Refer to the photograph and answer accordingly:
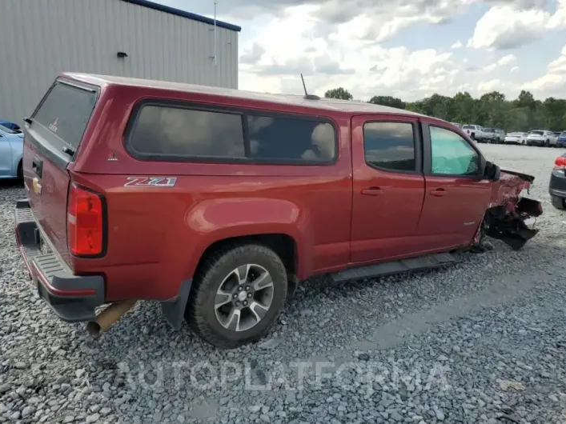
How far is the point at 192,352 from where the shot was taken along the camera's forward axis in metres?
3.29

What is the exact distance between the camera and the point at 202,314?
122 inches

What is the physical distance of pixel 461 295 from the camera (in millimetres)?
4520

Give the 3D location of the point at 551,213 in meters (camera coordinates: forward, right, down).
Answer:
(8.46, 5.10, 0.02)

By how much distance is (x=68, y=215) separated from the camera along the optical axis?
265cm

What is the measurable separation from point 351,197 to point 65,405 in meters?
2.52

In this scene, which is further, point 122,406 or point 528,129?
point 528,129

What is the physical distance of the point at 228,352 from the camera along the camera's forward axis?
3.32 m

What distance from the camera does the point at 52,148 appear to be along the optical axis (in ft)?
9.90

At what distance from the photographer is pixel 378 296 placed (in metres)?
4.37

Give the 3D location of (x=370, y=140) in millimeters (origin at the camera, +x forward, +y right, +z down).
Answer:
(3927, 770, -632)

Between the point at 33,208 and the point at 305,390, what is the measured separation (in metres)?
2.58

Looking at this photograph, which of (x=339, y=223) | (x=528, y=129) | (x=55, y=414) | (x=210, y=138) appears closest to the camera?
(x=55, y=414)

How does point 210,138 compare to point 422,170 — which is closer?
point 210,138

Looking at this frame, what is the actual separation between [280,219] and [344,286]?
157cm

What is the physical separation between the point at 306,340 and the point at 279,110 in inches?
71.1

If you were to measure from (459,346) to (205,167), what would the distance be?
241 cm

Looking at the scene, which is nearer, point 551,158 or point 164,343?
point 164,343

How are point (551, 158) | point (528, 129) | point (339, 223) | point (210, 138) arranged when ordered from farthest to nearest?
point (528, 129), point (551, 158), point (339, 223), point (210, 138)

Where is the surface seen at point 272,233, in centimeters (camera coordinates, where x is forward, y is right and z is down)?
(333, -8, 16)

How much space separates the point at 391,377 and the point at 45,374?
7.60ft

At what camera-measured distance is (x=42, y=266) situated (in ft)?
9.61

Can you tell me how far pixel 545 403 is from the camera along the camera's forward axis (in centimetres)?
289
